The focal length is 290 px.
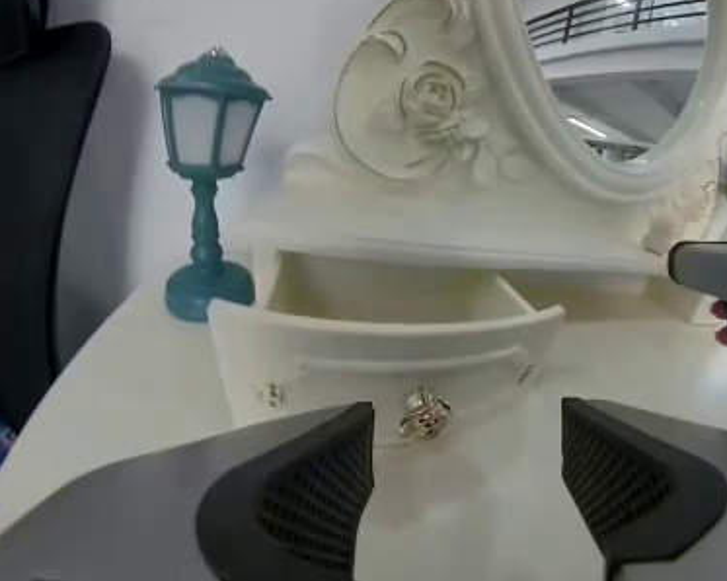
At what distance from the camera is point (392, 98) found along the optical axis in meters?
0.226

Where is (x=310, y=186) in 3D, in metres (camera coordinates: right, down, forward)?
(-0.050, -0.092, 0.264)

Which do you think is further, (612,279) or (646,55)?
(646,55)

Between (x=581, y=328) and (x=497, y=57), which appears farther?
(x=581, y=328)

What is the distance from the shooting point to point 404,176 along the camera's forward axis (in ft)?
0.873

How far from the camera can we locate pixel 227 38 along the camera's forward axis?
0.840 feet

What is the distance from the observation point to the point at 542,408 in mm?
172

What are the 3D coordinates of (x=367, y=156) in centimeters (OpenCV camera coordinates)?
(-0.1, -12.0, 25.5)

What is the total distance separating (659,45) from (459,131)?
11.676 feet

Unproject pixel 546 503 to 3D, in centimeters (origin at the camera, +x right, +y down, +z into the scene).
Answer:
(8.4, 11.5, 11.6)

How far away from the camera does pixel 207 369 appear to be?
0.631 ft

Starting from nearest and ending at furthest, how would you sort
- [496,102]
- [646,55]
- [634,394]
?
[634,394], [496,102], [646,55]

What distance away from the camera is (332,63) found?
0.751ft

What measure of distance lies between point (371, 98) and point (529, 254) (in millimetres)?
189

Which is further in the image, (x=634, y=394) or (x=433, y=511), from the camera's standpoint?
(x=634, y=394)

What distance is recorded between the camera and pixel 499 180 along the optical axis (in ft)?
0.892

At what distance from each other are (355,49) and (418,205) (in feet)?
0.496

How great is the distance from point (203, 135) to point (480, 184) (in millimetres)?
246

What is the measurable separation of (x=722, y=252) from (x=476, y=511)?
17.6 centimetres

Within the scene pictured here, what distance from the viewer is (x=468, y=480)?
0.437 feet

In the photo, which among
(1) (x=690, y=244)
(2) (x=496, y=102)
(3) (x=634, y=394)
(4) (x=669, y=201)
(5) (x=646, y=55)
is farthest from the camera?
(5) (x=646, y=55)

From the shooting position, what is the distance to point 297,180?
26.5cm

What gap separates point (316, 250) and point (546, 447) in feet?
0.578
